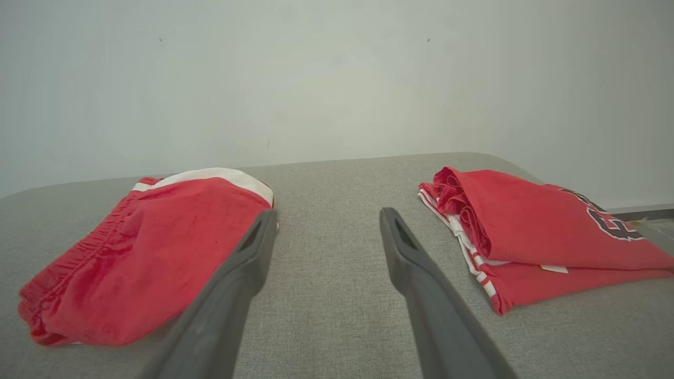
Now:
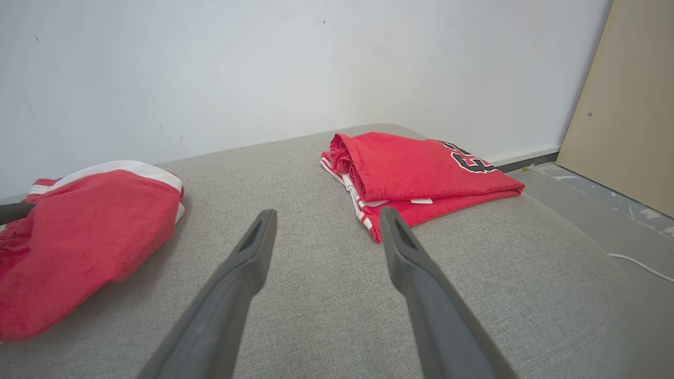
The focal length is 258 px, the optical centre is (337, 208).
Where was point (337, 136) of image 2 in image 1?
[446, 169]
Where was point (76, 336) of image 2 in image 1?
hidden
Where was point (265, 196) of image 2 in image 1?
[359, 225]
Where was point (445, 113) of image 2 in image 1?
[548, 148]
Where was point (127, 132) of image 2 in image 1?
[223, 133]
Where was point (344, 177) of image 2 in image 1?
[451, 218]
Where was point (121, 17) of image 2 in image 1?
[237, 26]
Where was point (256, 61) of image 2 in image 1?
[353, 76]
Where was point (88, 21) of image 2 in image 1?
[207, 28]
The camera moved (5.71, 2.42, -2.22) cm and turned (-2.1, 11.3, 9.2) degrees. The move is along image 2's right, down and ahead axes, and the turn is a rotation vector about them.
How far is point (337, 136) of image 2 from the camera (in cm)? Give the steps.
Match in image 1: (446, 169)
Lens distortion: small
Corrected for the turn = (446, 169) rotated by (2.1, -11.3, -9.2) degrees = (383, 150)
Parallax in x = 383 − 337 = 46 px
Pixels from centre = 383 − 337 = 46 px
Depth = (focal length × move right − pixels from centre × move ahead) / parallax = (258 × 5.71 − 46 × (-2.22)) / 46 = (1473.18 − (-102.12)) / 46 = 1575.3 / 46 = 34.2 cm
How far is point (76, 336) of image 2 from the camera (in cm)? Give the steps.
Match in image 1: hidden, so can't triangulate
Depth ≈ 18.8 cm
